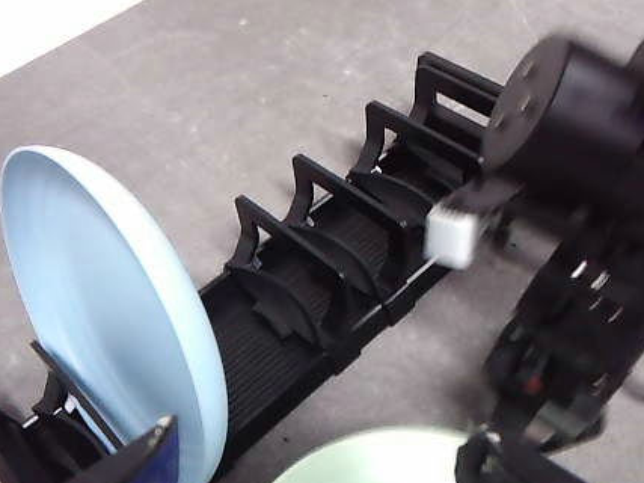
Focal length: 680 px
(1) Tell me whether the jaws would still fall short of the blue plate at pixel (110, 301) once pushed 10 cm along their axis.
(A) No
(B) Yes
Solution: (B)
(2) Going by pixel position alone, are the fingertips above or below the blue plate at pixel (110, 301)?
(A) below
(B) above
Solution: (A)
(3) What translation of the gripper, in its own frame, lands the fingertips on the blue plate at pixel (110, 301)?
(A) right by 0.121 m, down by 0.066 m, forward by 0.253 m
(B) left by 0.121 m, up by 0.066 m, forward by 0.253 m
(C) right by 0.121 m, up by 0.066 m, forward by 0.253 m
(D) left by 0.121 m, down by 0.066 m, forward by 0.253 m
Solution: (D)
